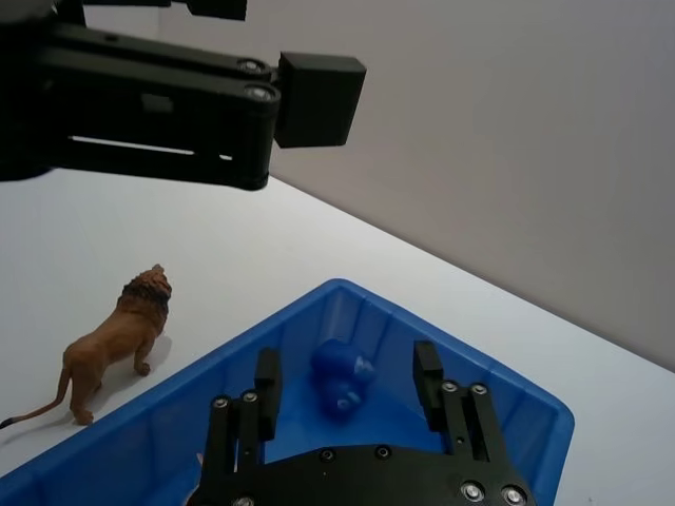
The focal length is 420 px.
(1) What depth does the camera see the brown doll near (111, 339) at? Tell me briefly.
Solution: 0.256 m or so.
(2) What depth does the camera see the lumpy blue doll near (340, 376) at? Tell me briefly.
Solution: 0.286 m or so.
(3) What depth does the camera see the point at (476, 257) at? Tell me briefly.
Solution: 0.504 m or so.
(4) What depth does the camera see the point at (594, 44) at? Tell me briefly.
Solution: 0.374 m or so.
